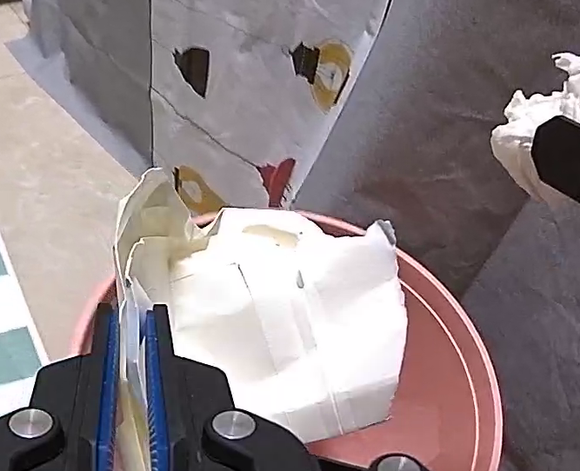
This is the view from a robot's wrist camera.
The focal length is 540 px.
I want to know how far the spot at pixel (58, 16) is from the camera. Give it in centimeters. 81.2 centimeters
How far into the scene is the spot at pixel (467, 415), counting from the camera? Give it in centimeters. 31.6 centimeters
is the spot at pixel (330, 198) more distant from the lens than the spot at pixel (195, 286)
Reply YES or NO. YES
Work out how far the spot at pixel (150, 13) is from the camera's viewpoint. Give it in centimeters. 58.2 centimeters
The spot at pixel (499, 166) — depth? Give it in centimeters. 32.6 centimeters
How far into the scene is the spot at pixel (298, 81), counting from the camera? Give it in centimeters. 46.8 centimeters
